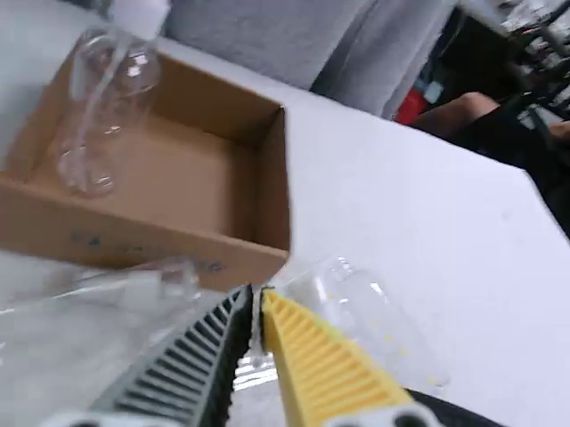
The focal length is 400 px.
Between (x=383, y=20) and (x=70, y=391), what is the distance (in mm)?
448

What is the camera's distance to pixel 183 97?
1.028 ft

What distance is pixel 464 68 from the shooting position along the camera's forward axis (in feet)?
5.151

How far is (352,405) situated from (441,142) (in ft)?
1.828

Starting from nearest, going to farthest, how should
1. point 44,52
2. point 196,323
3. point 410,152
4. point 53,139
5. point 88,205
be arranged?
1. point 196,323
2. point 88,205
3. point 53,139
4. point 44,52
5. point 410,152

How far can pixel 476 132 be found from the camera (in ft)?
4.300

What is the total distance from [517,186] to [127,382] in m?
0.649

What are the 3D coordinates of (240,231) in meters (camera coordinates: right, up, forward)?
(-0.033, -0.012, 0.295)

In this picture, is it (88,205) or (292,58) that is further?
(292,58)

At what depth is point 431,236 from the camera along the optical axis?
414 mm

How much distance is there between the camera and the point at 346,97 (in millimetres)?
508

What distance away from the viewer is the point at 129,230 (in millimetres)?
207

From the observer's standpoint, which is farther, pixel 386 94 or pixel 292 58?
pixel 386 94

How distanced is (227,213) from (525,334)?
30.7 cm

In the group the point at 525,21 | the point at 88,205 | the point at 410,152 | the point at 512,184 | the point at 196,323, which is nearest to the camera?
the point at 196,323

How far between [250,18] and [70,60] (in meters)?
0.195

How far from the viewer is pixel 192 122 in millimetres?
333

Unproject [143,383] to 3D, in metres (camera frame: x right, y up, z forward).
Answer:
(-0.029, -0.034, 0.082)

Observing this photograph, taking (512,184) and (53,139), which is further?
(512,184)

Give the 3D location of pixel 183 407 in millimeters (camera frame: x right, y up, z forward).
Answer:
(-19, -37, 77)

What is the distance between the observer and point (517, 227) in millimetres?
517

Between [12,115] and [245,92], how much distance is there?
0.529ft

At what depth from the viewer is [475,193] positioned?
52.2cm
